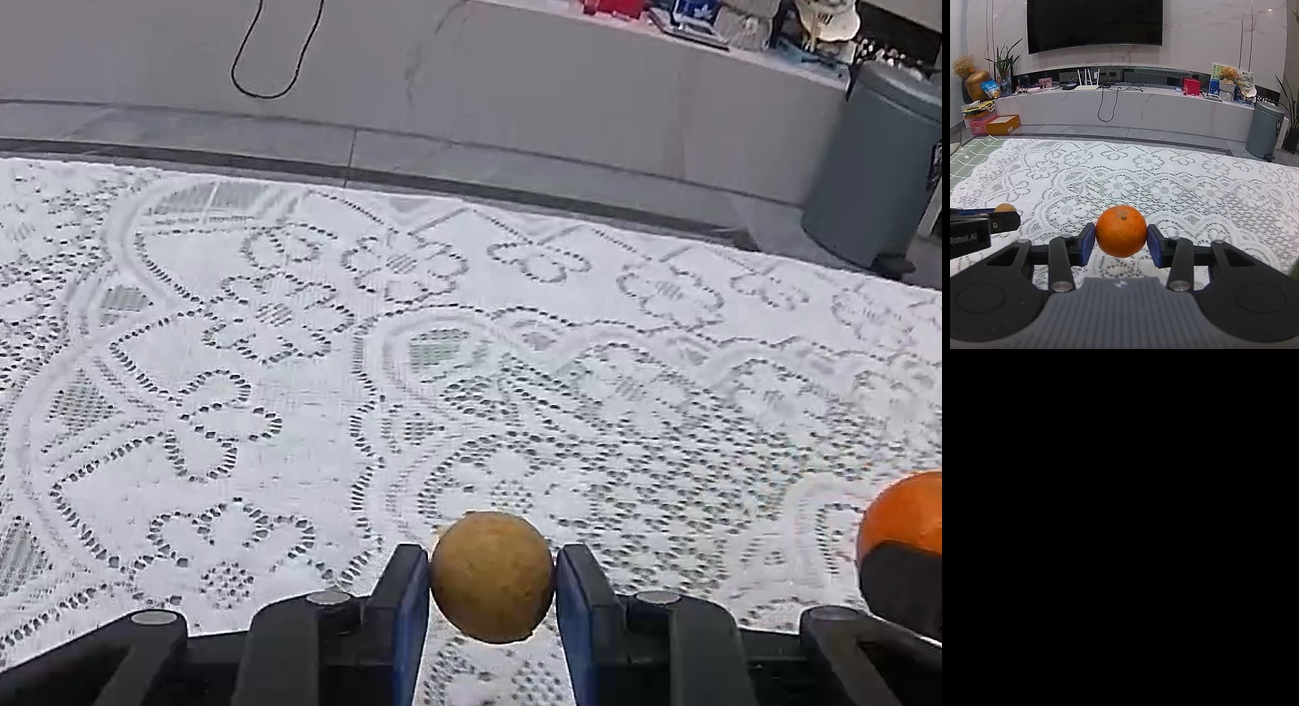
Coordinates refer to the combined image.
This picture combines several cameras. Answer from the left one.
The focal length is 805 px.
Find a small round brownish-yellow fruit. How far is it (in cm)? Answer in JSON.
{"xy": [493, 574], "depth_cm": 14.6}
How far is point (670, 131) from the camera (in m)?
1.614
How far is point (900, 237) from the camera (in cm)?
153.8
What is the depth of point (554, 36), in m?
1.470
